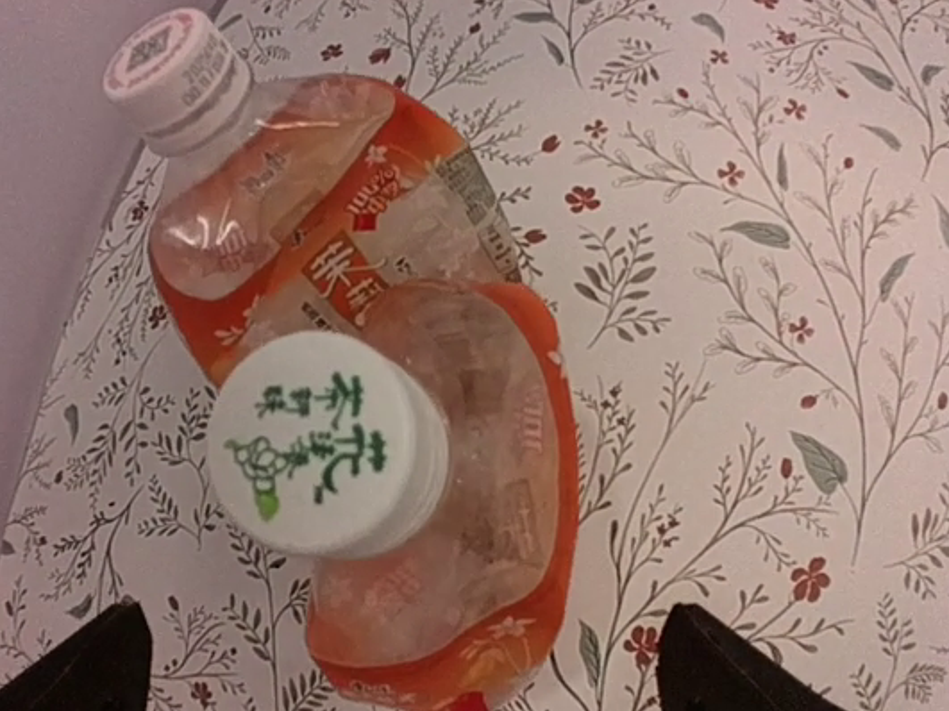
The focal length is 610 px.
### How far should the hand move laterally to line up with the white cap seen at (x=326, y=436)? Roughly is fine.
left 10 millimeters

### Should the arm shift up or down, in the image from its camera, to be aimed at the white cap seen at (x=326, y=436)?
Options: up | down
up

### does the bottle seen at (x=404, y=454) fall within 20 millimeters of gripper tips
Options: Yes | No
No

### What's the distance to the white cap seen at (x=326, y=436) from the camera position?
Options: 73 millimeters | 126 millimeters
73 millimeters

